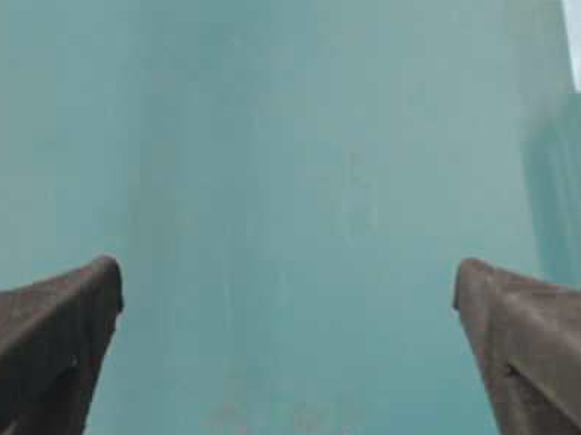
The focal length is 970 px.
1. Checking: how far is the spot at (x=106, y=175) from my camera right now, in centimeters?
Approximately 39.1 cm.
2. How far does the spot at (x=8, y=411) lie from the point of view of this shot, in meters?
Approximately 0.110 m.
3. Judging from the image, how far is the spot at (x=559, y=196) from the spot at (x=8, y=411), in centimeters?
Approximately 32.5 cm.
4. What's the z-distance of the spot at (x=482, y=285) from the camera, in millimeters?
Approximately 149 mm.
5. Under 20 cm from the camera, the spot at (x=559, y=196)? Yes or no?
No.
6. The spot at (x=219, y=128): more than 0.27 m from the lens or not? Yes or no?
Yes.
